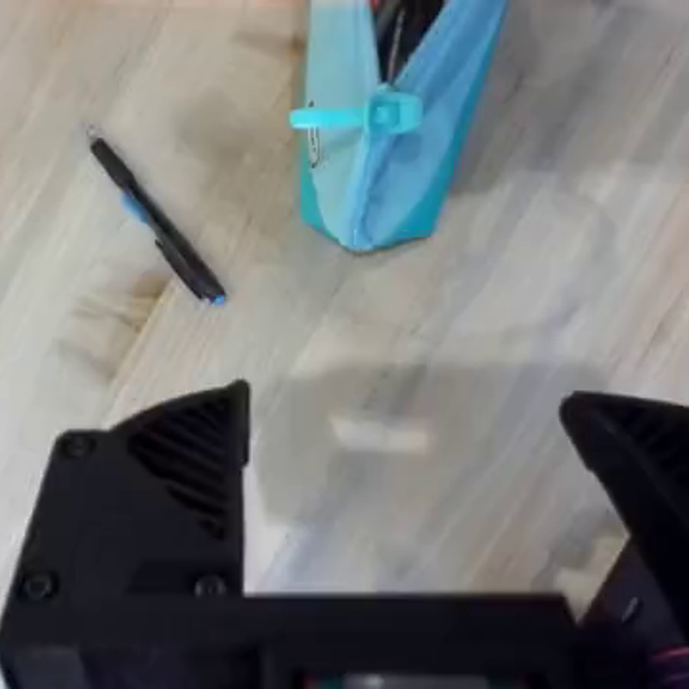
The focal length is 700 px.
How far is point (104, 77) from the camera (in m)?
0.45
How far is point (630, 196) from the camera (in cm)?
38.0
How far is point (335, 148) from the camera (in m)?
0.34
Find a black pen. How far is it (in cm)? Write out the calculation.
Location: (154, 217)
Opposite edges: (89, 140), (217, 303)
Apparent size = √((217 − 89)² + (303 − 140)²) = 207 px
Actual size ≈ 13.3 cm
Distance from the camera = focal length × actual size / apparent size = 700 × 13.3 / 207 = 45.0 cm
